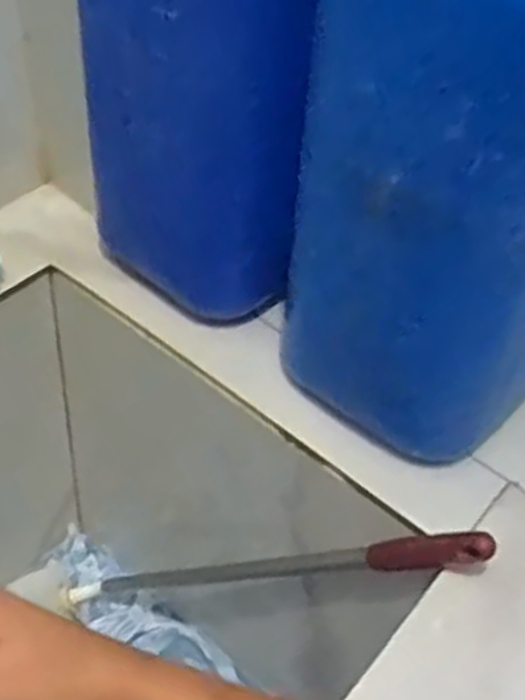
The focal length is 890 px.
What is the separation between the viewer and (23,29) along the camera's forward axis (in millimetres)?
700

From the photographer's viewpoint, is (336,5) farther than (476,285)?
No

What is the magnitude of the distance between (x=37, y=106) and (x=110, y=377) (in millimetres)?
257

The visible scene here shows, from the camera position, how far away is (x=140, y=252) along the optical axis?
696 millimetres

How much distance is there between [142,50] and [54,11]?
6.98 inches

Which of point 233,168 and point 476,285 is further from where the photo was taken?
point 233,168

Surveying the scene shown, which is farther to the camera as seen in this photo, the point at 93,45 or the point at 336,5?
the point at 93,45

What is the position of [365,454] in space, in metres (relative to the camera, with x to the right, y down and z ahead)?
(0.074, 0.074, 0.639)

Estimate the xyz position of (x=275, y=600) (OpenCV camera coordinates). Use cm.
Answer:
(1.4, 25.7, 93.6)

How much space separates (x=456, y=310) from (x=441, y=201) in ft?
0.26

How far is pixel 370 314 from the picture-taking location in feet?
1.79

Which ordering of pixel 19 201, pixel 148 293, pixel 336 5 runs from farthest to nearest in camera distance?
1. pixel 19 201
2. pixel 148 293
3. pixel 336 5

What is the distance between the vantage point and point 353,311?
552mm

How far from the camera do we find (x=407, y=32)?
0.42 meters

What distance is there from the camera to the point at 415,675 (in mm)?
588

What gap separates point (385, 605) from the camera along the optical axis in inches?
28.00

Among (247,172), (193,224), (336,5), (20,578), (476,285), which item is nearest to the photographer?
(336,5)

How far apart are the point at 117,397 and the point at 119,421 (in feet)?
0.10

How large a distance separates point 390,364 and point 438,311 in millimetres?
53

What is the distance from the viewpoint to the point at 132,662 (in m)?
0.42

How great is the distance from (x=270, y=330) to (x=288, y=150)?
193mm

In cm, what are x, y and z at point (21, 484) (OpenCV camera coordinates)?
(-24.8, 13.8, 93.6)

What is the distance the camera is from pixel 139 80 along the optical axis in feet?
1.89
